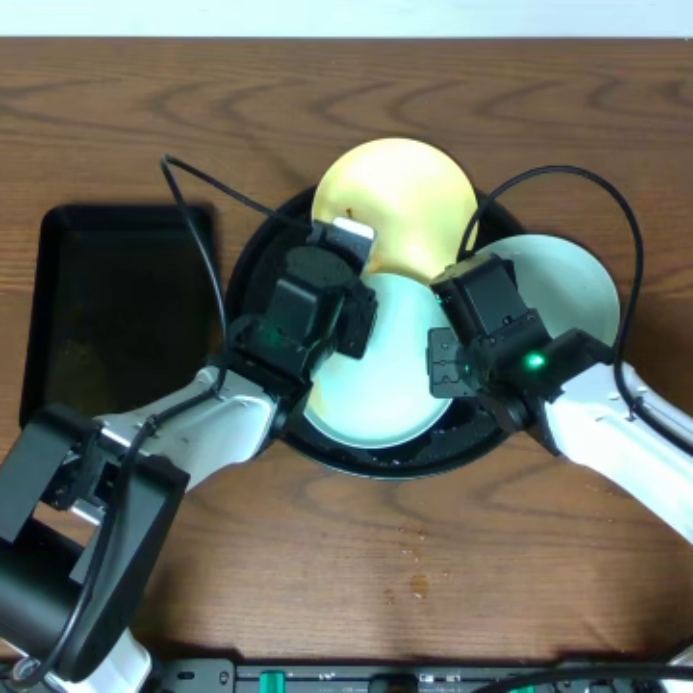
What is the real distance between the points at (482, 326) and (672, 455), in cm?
19.5
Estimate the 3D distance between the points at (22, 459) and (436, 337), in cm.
41.2
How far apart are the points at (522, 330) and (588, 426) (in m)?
0.12
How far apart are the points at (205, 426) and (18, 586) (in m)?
0.15
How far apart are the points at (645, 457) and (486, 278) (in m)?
0.19
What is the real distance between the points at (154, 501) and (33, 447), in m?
0.07
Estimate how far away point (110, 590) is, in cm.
45.4
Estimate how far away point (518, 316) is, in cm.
66.8
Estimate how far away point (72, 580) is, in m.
0.46
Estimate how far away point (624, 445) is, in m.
0.54
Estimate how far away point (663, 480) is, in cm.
51.0
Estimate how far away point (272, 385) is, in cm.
67.5
